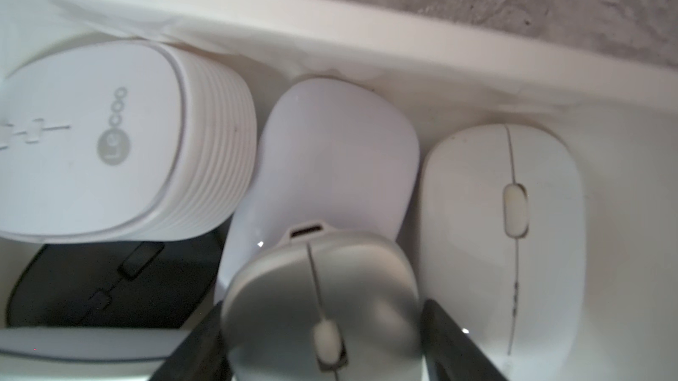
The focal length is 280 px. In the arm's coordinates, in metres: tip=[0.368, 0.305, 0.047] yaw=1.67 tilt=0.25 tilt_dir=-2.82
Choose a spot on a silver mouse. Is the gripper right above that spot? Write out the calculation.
Silver mouse: pixel (273, 290)
Spot straight below the gripper: (331, 315)
Offset right in the image ≈ -0.014 m
Offset up in the image ≈ 0.023 m
Image right, in the arm's axes = (cos(yaw), sin(yaw)) = (cos(1.67), sin(1.67)) = (-0.099, 0.995)
Image up, in the arm's axes = (-sin(yaw), cos(yaw)) = (-0.995, -0.099)
Move = offset right * image right + offset up * image up = -0.014 * (-0.099, 0.995) + 0.023 * (-0.995, -0.099) = (-0.021, -0.016) m
Target = tip + move = (0.368, 0.305) + (-0.021, -0.016) = (0.347, 0.289) m
Length of the move = sqrt((-0.021)^2 + (-0.016)^2) = 0.026 m
Lined up (within 0.02 m)? 0.026 >= 0.02, so no
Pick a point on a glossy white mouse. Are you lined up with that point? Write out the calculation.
Glossy white mouse: pixel (334, 148)
Spot straight below the gripper: (331, 315)
Offset right in the image ≈ 0.000 m
Offset up in the image ≈ 0.052 m
Image right, in the arm's axes = (cos(yaw), sin(yaw)) = (cos(1.67), sin(1.67)) = (-0.099, 0.995)
Image up, in the arm's axes = (-sin(yaw), cos(yaw)) = (-0.995, -0.099)
Move = offset right * image right + offset up * image up = 0.000 * (-0.099, 0.995) + 0.052 * (-0.995, -0.099) = (-0.052, -0.005) m
Target = tip + move = (0.368, 0.305) + (-0.052, -0.005) = (0.316, 0.300) m
Length of the move = sqrt((-0.052)^2 + (-0.005)^2) = 0.052 m
Lined up (within 0.02 m)? 0.052 >= 0.02, so no
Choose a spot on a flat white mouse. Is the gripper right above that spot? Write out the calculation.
Flat white mouse: pixel (503, 210)
Spot straight below the gripper: (331, 315)
Offset right in the image ≈ 0.055 m
Offset up in the image ≈ 0.034 m
Image right, in the arm's axes = (cos(yaw), sin(yaw)) = (cos(1.67), sin(1.67)) = (-0.099, 0.995)
Image up, in the arm's axes = (-sin(yaw), cos(yaw)) = (-0.995, -0.099)
Move = offset right * image right + offset up * image up = 0.055 * (-0.099, 0.995) + 0.034 * (-0.995, -0.099) = (-0.039, 0.051) m
Target = tip + move = (0.368, 0.305) + (-0.039, 0.051) = (0.329, 0.356) m
Length of the move = sqrt((-0.039)^2 + 0.051^2) = 0.064 m
Lined up (within 0.02 m)? 0.064 >= 0.02, so no
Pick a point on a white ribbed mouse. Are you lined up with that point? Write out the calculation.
White ribbed mouse: pixel (85, 148)
Spot straight below the gripper: (331, 315)
Offset right in the image ≈ -0.066 m
Offset up in the image ≈ 0.055 m
Image right, in the arm's axes = (cos(yaw), sin(yaw)) = (cos(1.67), sin(1.67)) = (-0.099, 0.995)
Image up, in the arm's axes = (-sin(yaw), cos(yaw)) = (-0.995, -0.099)
Move = offset right * image right + offset up * image up = -0.066 * (-0.099, 0.995) + 0.055 * (-0.995, -0.099) = (-0.048, -0.071) m
Target = tip + move = (0.368, 0.305) + (-0.048, -0.071) = (0.320, 0.234) m
Length of the move = sqrt((-0.048)^2 + (-0.071)^2) = 0.086 m
Lined up (within 0.02 m)? 0.086 >= 0.02, so no
